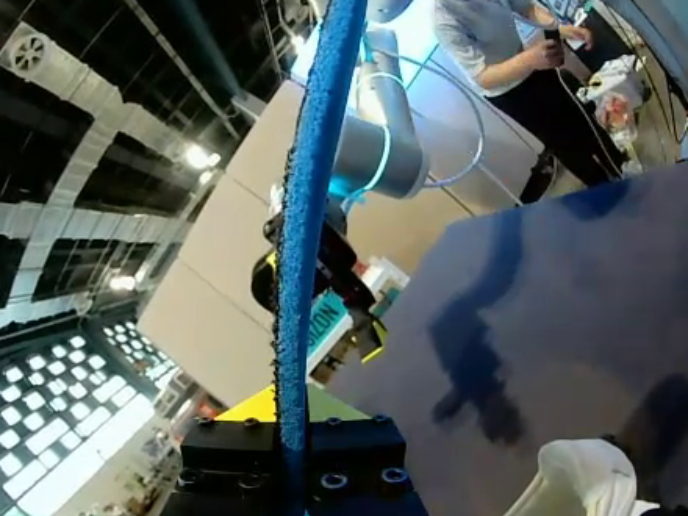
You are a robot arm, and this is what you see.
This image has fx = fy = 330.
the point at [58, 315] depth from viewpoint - 19.9 feet
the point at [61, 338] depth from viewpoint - 19.7 feet
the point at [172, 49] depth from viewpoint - 15.5 feet
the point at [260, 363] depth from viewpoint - 7.8 feet
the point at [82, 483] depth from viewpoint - 12.8 feet
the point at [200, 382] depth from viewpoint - 8.0 feet
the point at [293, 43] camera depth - 23.9 feet
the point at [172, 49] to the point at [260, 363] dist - 19.3 feet
